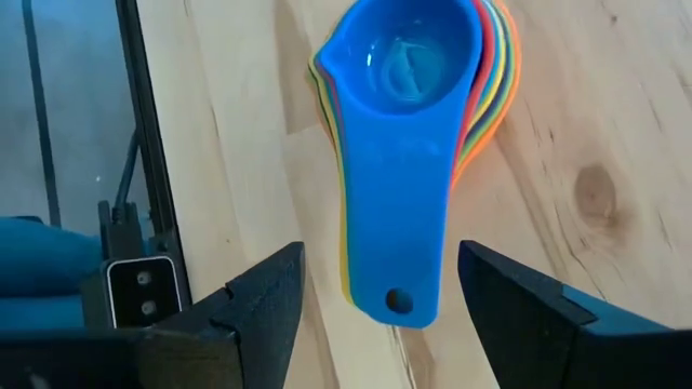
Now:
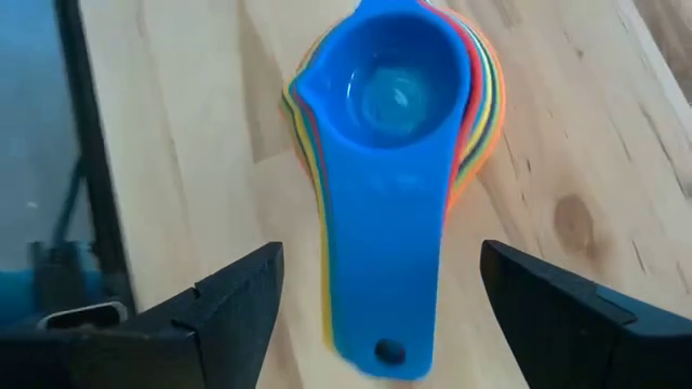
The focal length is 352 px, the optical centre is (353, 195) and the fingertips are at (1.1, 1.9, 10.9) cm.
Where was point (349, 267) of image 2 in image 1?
[363, 224]
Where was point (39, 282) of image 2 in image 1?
[105, 236]
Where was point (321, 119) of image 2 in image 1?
[341, 87]
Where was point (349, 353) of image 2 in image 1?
[364, 304]
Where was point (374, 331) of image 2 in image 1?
[385, 281]
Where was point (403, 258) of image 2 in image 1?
[411, 217]
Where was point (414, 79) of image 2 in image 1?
[429, 48]
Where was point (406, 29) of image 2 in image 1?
[422, 0]
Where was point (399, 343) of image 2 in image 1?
[407, 292]
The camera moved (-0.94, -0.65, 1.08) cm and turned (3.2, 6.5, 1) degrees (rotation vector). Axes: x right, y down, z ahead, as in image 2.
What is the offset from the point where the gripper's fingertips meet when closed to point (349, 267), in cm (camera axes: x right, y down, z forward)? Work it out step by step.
Same point in image 1: (363, 224)
Lens distortion: small
With the camera's turn undone = (363, 224) rotated by (-3.2, -6.5, -1) degrees = (324, 244)
Parallax in x = 324 - 349 = -25 px
Pixels from centre = 324 - 353 = -29 px
Depth = (focal length * move right - pixels from centre * move ahead) / parallax = (352 * (-0.94) - (-29) * 1.08) / (-25) = (-330.88 - (-31.32)) / (-25) = -299.56 / (-25) = 12.0 cm
Right of the camera = (x - centre x) * depth / focal length = (349 - 353) * 12.0 / 352 = -0.1 cm
Down from the camera = (y - centre y) * depth / focal length = (267 - 195) * 12.0 / 352 = 2.5 cm
From the fingertips = (right, down, depth) - fingertips = (-0.1, 2.5, 12.0) - (1.1, 1.9, 10.9) = (-1.2, 0.6, 1.1) cm
Would the fingertips close on that exact spot? maybe
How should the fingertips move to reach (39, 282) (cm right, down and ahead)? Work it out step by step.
Same point in image 1: (105, 236)
Lens distortion: small
With the camera's turn undone = (105, 236) rotated by (-3.2, -6.5, -1) degrees = (38, 266)
Parallax in y = 266 - 282 = -16 px
Pixels from centre = 266 - 195 = 71 px
Depth = (focal length * move down - pixels from centre * move ahead) / parallax = (352 * (-0.65) - 71 * 1.08) / (-16) = (-228.8 - 76.68) / (-16) = -305.48 / (-16) = 19.1 cm
Right of the camera: about -17.3 cm
Down from the camera: about 4.8 cm
From the fingertips = (right, down, depth) - fingertips = (-17.3, 4.8, 19.1) - (1.1, 1.9, 10.9) = (-18.4, 2.9, 8.2) cm
Would the fingertips close on that exact spot? no
